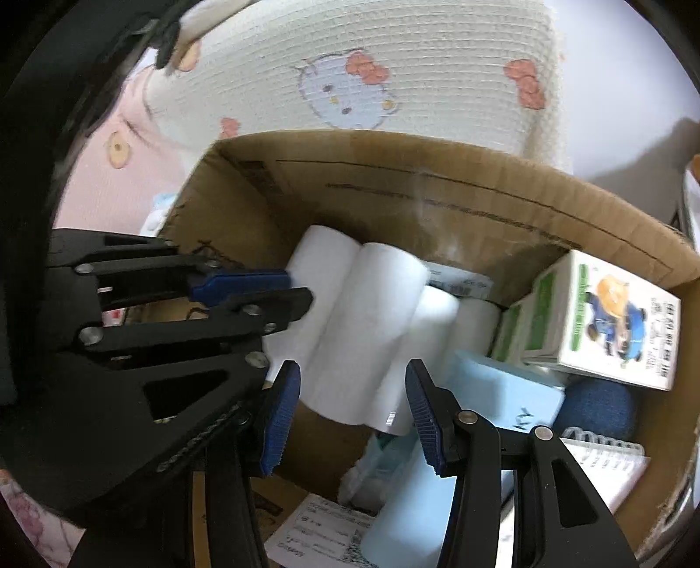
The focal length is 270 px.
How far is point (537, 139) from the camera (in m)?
0.18
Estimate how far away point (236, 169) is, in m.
0.14
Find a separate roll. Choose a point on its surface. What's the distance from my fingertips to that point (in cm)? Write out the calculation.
Where the fingertips would meet: pixel (354, 369), depth ≈ 12.9 cm
Separate roll: pixel (372, 312), depth ≈ 15.3 cm
Ahead = object depth − fingertip depth = 15.3 − 12.9 = 2.4 cm
Right of the fingertips ≈ 1.0 cm
Down from the fingertips ≈ -2.7 cm
Distance = √(ahead² + right² + down²) = √(2.4² + 1.0² + (-2.7)²) = 3.7 cm
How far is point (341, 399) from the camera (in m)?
0.15
